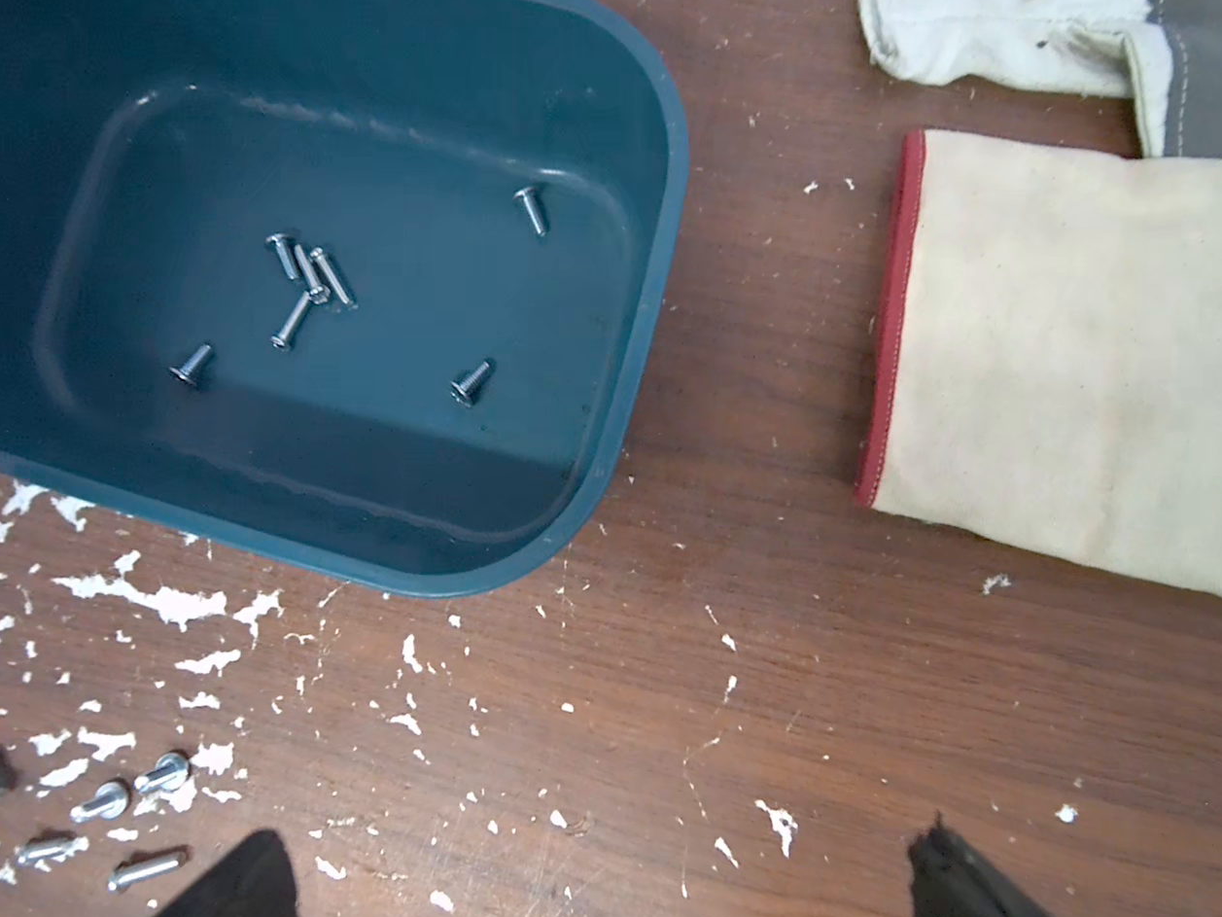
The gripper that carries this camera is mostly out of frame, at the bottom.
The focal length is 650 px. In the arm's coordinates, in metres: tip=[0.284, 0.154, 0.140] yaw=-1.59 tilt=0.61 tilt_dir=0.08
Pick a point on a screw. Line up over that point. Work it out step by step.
Screw: at (470, 381)
Spot straight below the gripper: (621, 718)
Offset right in the image ≈ -0.056 m
Offset up in the image ≈ 0.111 m
Image right, in the arm's axes = (cos(yaw), sin(yaw)) = (cos(-1.59), sin(-1.59)) = (-0.019, -1.000)
Image up, in the arm's axes = (-sin(yaw), cos(yaw)) = (1.000, -0.019)
Move = offset right * image right + offset up * image up = -0.056 * (-0.019, -1.000) + 0.111 * (1.000, -0.019) = (0.112, 0.054) m
New position = tip + move = (0.284, 0.154) + (0.112, 0.054) = (0.396, 0.208) m
Length of the move = sqrt(0.112^2 + 0.054^2) = 0.124 m
Lined up before the move (within 0.02 m)? 0.124 >= 0.02, so no
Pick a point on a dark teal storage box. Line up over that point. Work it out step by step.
Dark teal storage box: at (146, 97)
Spot straight below the gripper: (621, 718)
Offset right in the image ≈ -0.190 m
Offset up in the image ≈ 0.220 m
Image right, in the arm's axes = (cos(yaw), sin(yaw)) = (cos(-1.59), sin(-1.59)) = (-0.019, -1.000)
Image up, in the arm's axes = (-sin(yaw), cos(yaw)) = (1.000, -0.019)
Move = offset right * image right + offset up * image up = -0.190 * (-0.019, -1.000) + 0.220 * (1.000, -0.019) = (0.224, 0.186) m
New position = tip + move = (0.284, 0.154) + (0.224, 0.186) = (0.508, 0.340) m
Length of the move = sqrt(0.224^2 + 0.186^2) = 0.291 m
Lined up before the move (within 0.02 m)? 0.291 >= 0.02, so no
